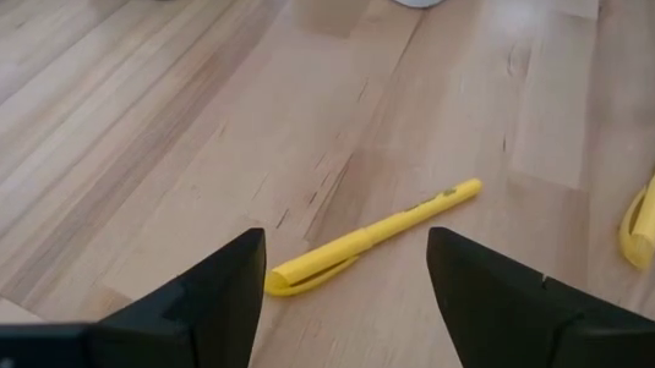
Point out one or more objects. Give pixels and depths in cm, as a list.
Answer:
- yellow marker (372, 240): 21.5 cm

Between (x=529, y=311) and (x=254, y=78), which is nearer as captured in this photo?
(x=529, y=311)

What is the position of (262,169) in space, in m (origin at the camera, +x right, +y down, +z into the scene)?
(-0.041, -0.009, 0.247)

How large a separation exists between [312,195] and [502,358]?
0.169 metres

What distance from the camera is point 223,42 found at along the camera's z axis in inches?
12.76

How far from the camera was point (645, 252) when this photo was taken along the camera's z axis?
0.209 meters

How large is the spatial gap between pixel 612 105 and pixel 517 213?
126mm

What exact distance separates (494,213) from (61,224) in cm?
24.9

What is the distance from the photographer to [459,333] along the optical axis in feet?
0.297

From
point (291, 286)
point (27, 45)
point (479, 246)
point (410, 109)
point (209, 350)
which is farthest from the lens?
point (27, 45)

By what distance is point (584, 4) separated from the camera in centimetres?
35.5

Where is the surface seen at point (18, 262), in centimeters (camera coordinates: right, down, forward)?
(-16.8, 4.3, 20.9)

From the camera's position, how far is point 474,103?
11.11 inches

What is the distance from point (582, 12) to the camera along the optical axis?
0.346m

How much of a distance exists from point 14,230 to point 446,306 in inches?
9.58

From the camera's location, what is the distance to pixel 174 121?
272 mm

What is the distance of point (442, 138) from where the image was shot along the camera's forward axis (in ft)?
0.862

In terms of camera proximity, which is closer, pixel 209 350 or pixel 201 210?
pixel 209 350
